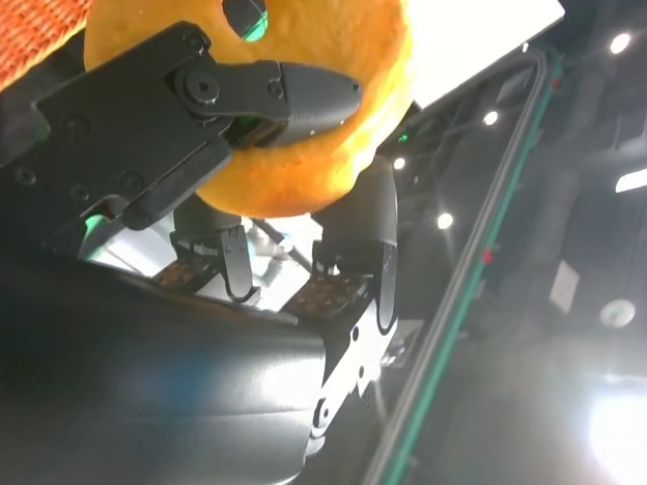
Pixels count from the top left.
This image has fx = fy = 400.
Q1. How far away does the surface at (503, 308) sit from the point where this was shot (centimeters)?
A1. 304 centimeters

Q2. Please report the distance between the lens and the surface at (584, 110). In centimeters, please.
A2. 350 centimeters

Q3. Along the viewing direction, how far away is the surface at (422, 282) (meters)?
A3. 4.10 meters

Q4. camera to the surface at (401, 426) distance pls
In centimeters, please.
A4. 297 centimeters

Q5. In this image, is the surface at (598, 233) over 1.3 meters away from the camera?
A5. Yes

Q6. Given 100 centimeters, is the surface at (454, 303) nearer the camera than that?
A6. No

